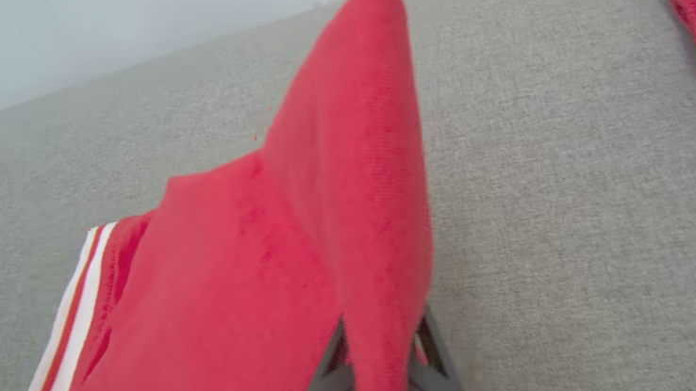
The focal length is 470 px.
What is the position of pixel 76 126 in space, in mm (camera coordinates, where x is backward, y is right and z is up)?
(-385, -212, 53)

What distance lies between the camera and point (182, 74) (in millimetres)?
375

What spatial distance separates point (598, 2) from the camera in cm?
26.0

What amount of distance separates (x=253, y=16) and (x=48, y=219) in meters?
0.356

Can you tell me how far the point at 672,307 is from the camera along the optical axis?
152 mm

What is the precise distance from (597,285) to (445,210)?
0.230ft

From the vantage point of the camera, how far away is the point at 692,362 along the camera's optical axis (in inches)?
5.53

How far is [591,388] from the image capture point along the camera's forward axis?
14.6cm

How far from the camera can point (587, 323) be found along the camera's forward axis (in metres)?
0.158

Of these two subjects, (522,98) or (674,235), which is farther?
(522,98)

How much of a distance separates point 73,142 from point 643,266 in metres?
0.383

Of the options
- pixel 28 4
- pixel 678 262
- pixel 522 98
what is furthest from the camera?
pixel 28 4

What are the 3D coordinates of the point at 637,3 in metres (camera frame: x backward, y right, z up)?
(-0.251, 0.160, 0.107)

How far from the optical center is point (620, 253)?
169 mm

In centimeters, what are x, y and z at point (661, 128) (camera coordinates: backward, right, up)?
(-19.6, 13.9, 3.0)

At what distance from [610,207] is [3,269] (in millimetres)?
347

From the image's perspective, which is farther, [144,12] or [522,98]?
[144,12]

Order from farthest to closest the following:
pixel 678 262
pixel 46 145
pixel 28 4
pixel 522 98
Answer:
1. pixel 28 4
2. pixel 46 145
3. pixel 522 98
4. pixel 678 262

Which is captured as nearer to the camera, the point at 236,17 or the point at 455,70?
the point at 455,70

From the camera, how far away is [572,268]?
17.1cm

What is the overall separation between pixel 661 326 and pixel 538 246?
52mm

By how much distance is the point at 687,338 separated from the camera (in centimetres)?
14.5
